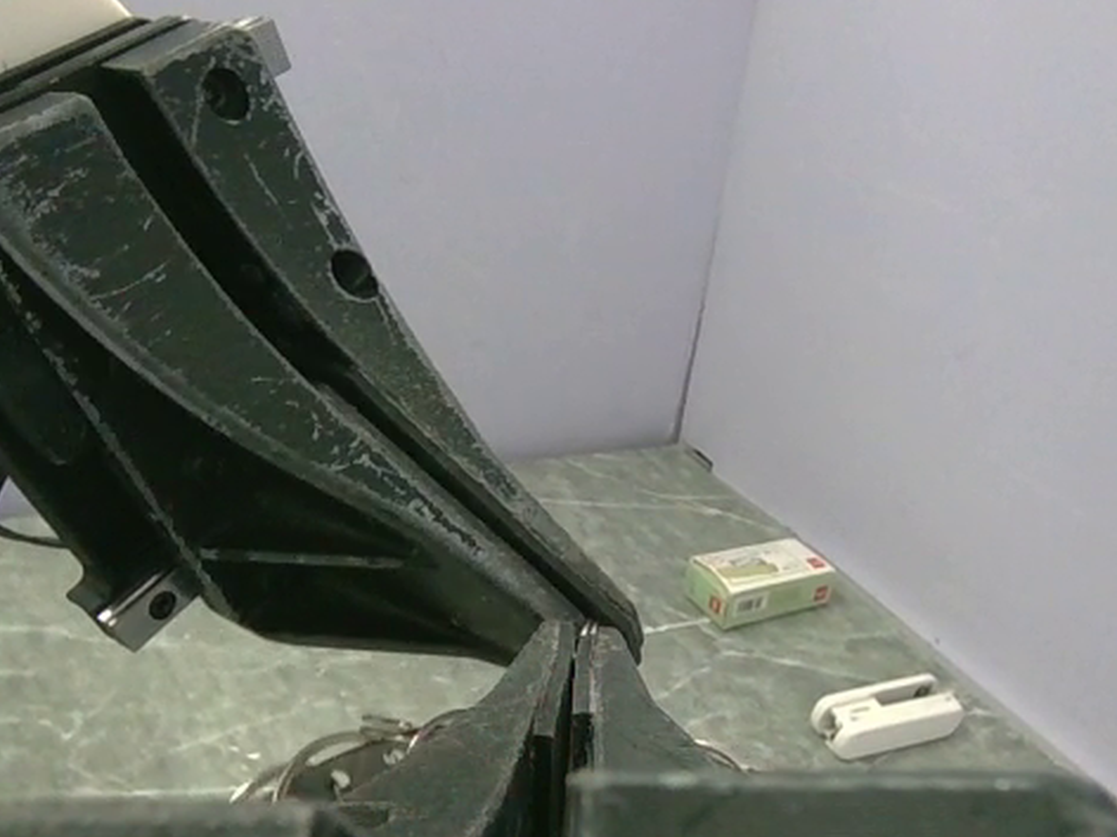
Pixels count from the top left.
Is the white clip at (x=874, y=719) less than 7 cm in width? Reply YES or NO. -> YES
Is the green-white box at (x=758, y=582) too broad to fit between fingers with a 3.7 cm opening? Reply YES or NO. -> YES
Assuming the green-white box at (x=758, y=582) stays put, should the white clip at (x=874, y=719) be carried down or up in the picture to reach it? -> up
